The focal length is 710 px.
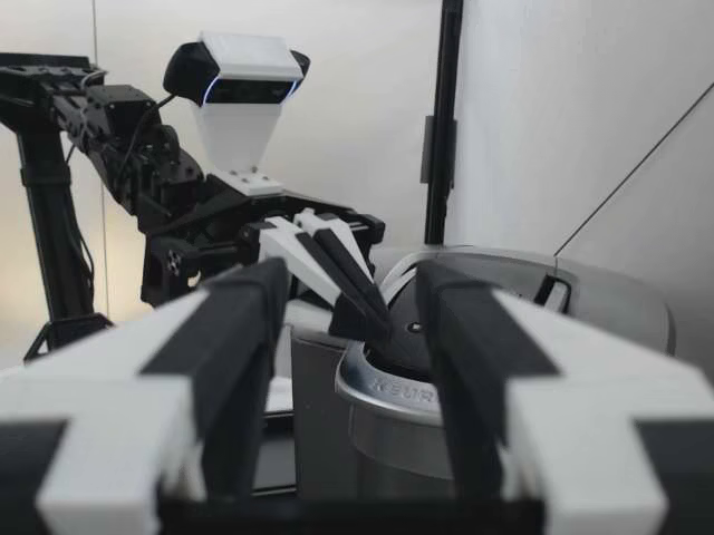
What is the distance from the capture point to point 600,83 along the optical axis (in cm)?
66.8

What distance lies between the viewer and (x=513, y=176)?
82.7 cm

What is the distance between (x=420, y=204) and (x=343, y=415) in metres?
0.65

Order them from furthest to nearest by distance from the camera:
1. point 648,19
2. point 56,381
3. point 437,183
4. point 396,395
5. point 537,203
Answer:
1. point 437,183
2. point 537,203
3. point 648,19
4. point 396,395
5. point 56,381

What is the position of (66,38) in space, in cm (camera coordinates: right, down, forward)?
(-43.2, -36.2, 106.9)

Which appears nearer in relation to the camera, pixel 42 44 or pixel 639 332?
pixel 639 332

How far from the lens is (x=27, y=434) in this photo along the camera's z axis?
6.2 centimetres

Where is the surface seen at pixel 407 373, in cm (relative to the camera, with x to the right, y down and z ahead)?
(2.9, 5.2, 38.4)

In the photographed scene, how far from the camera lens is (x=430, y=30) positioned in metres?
1.01

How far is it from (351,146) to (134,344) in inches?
39.87

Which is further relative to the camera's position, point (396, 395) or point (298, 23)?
point (298, 23)

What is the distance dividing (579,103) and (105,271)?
773mm

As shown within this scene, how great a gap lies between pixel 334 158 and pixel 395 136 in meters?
0.10

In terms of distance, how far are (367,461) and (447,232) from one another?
58.6 centimetres

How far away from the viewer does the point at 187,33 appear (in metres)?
1.05

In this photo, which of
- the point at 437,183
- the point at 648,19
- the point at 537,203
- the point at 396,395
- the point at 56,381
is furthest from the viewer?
the point at 437,183

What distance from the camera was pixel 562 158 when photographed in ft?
2.41

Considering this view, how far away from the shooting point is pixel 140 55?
3.486ft

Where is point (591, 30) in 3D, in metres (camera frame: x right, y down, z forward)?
(0.227, -0.236, 0.676)

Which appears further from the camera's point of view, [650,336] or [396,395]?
[650,336]

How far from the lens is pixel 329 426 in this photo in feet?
1.58

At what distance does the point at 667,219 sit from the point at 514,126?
10.31 inches

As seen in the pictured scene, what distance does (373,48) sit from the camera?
1.03m
